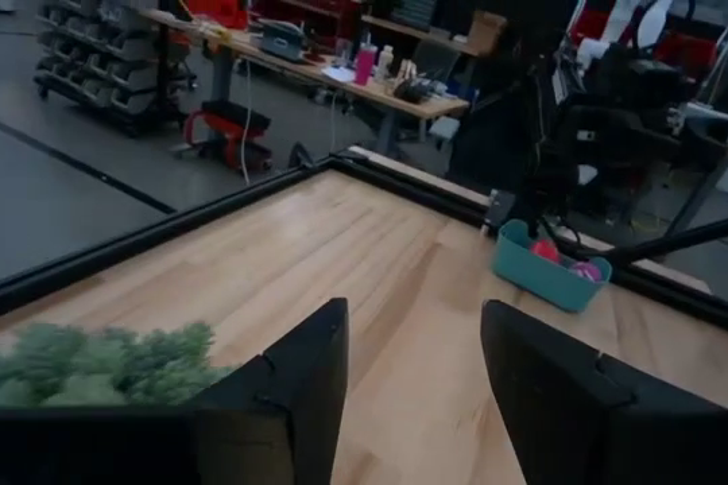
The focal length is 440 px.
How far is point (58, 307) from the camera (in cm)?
37.2
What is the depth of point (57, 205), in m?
2.01
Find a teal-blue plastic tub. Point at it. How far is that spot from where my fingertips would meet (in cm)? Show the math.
Where the fingertips would meet: at (415, 323), depth ≈ 11.0 cm
Teal-blue plastic tub: at (541, 276), depth ≈ 59.2 cm
Forward = object depth − fingertip depth = 59.2 − 11.0 = 48.2 cm
Right of the fingertips ≈ 21.5 cm
Down from the fingertips ≈ 2.2 cm
Total distance = √(forward² + right² + down²) = √(48.2² + 21.5² + 2.2²) = 52.8 cm
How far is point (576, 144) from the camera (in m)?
0.50
